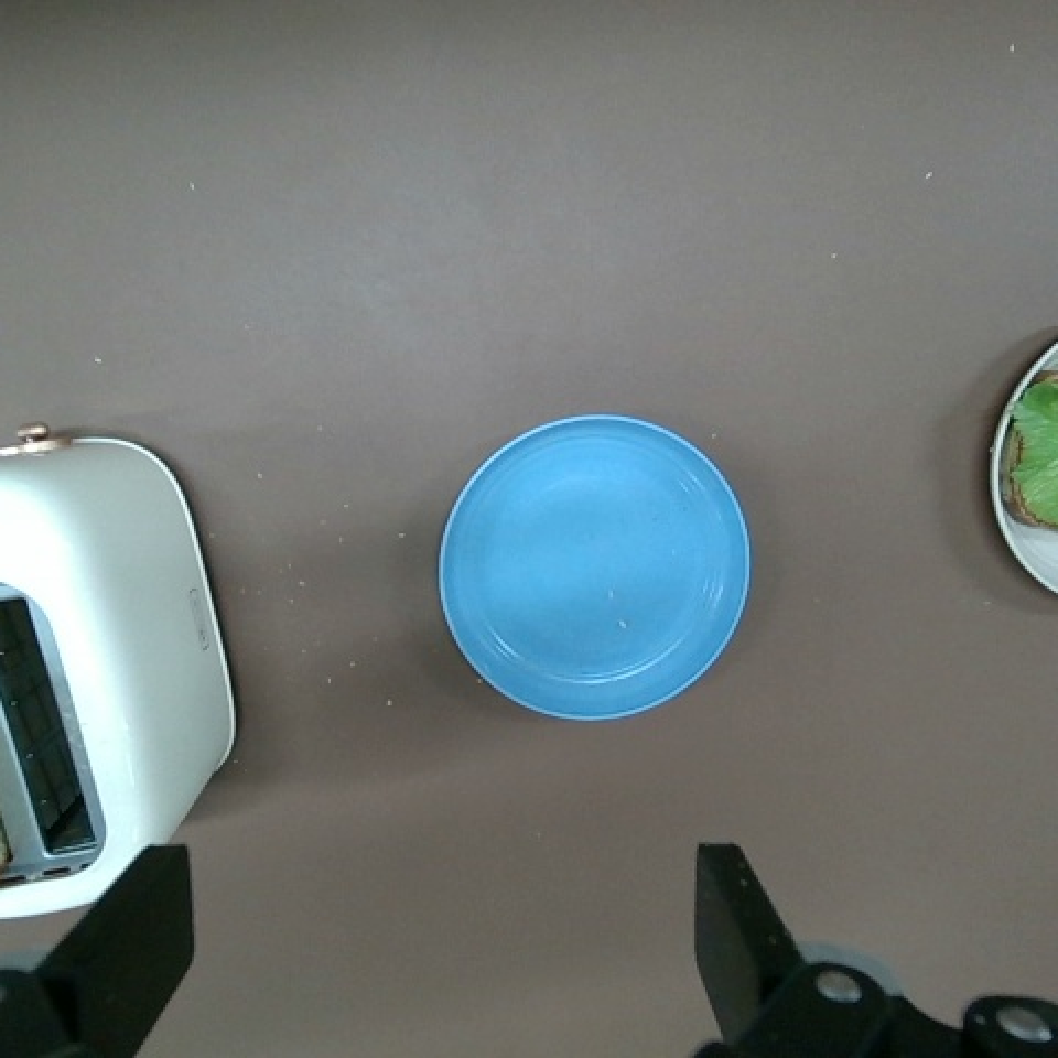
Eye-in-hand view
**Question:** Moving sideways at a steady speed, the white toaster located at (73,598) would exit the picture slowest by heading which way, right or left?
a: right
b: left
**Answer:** a: right

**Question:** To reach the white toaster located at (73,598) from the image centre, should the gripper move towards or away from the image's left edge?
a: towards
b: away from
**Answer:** a: towards

